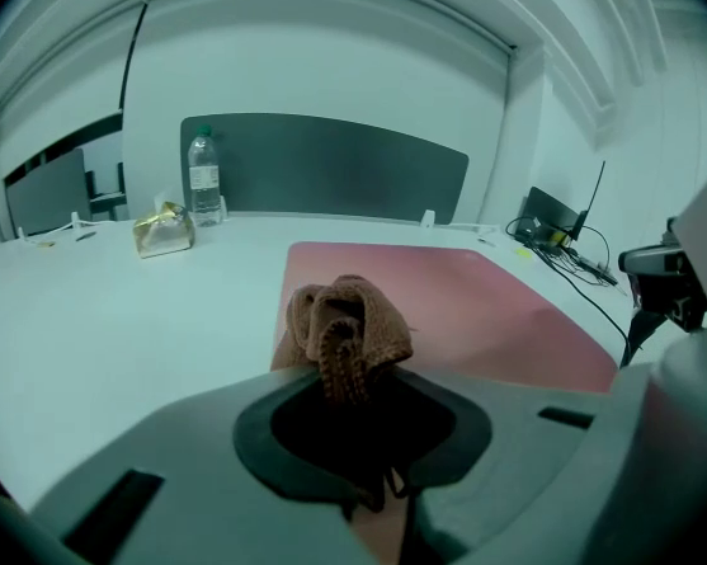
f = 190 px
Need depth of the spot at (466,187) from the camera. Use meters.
0.80 m
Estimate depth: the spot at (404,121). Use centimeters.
60 cm
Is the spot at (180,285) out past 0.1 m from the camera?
yep
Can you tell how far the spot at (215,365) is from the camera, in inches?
5 in
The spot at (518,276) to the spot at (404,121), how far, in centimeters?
69 cm
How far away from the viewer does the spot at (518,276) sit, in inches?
14 in
